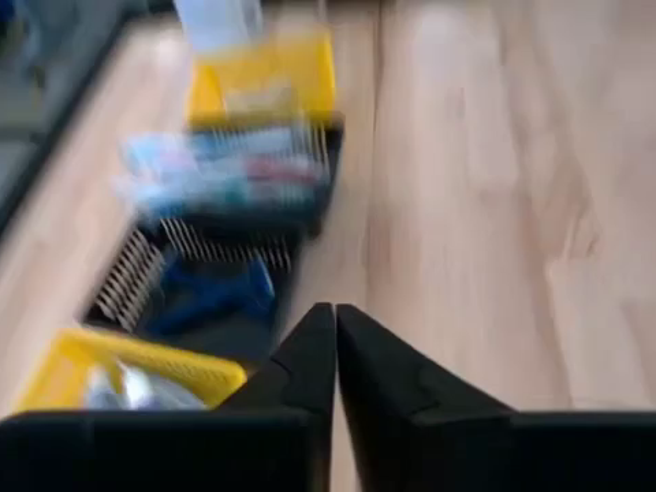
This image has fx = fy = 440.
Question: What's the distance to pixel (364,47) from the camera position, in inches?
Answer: 21.8 in

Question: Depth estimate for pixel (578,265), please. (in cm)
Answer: 35.2 cm

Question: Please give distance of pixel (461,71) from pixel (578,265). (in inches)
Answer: 10.2 in

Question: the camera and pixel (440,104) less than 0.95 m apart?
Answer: yep

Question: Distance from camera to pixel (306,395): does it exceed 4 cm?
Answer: yep

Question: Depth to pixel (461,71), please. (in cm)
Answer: 50.1 cm

